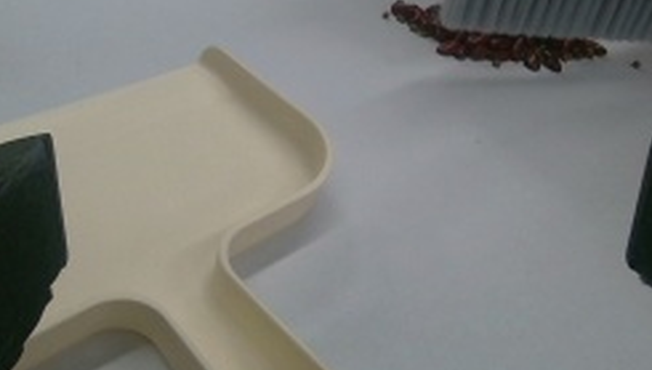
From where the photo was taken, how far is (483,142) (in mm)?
279

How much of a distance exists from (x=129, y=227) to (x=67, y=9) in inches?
6.15

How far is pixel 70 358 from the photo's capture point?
0.520 ft

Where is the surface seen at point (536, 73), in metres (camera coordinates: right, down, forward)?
(0.123, -0.066, 0.344)

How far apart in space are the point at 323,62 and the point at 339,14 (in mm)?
59

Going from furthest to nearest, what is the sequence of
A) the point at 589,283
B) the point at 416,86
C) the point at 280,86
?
1. the point at 416,86
2. the point at 280,86
3. the point at 589,283

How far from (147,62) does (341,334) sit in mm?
161

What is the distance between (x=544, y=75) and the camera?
0.342 m

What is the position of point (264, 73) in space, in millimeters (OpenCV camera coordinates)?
(-31, -56, 283)

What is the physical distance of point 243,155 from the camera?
9.15 inches

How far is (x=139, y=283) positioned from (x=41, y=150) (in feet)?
0.359

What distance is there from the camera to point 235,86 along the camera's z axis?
0.821ft

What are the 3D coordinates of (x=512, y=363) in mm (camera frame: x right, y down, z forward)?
(59, 56, 192)

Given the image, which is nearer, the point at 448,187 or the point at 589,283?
the point at 589,283

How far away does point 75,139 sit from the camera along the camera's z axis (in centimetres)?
21.8

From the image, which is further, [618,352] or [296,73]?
[296,73]

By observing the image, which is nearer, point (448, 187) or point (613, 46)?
point (448, 187)

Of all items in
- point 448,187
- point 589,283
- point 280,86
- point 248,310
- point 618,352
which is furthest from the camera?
point 280,86

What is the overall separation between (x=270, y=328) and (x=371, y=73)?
0.174 metres

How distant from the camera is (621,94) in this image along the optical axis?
345 mm

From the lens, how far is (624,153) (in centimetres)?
29.9

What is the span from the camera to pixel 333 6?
1.158 ft

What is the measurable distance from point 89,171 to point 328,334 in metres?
0.104
